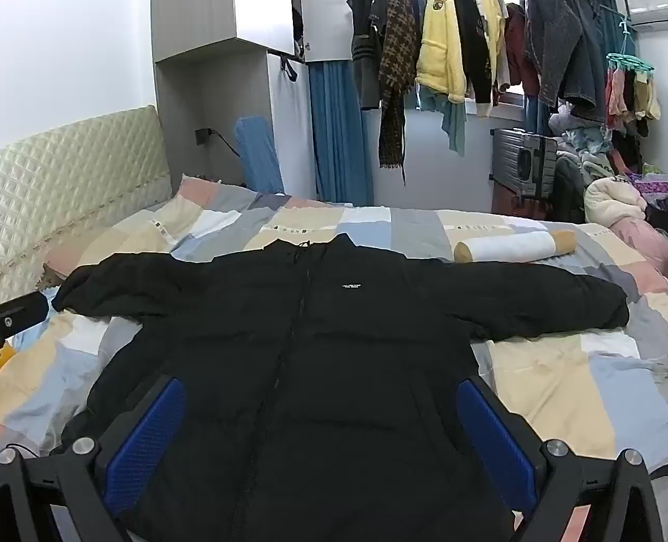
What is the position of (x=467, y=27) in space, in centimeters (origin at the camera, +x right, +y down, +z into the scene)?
(59.8, -107.4, 102.5)

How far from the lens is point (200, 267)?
69.4 cm

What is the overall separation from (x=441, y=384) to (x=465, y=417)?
1.061 feet

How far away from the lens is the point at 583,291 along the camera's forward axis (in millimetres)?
501

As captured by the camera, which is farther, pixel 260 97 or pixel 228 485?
pixel 260 97

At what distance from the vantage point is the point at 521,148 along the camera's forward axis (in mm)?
1659

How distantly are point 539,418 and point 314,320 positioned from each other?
39.2 centimetres

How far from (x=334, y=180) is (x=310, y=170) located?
8.34 inches

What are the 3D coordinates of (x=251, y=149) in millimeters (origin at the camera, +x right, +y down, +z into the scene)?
(-363, -548, 1346)

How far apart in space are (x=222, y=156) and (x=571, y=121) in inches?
87.99

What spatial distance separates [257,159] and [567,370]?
4.650 feet

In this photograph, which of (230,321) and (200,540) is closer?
(200,540)

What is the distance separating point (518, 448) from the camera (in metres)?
0.068

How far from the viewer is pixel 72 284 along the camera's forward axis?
0.644m

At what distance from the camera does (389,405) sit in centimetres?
36.5

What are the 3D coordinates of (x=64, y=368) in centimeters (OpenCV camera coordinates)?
(-52.6, 18.6, 44.6)

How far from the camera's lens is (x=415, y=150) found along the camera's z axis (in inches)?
91.83

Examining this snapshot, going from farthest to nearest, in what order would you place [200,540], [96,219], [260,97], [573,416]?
[260,97] → [96,219] → [573,416] → [200,540]

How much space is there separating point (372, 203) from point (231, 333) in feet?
7.286

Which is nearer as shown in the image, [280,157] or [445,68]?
[445,68]

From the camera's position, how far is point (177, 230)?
1.001 m

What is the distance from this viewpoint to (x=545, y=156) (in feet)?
5.244

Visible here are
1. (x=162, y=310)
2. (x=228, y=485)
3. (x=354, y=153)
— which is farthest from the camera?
(x=354, y=153)
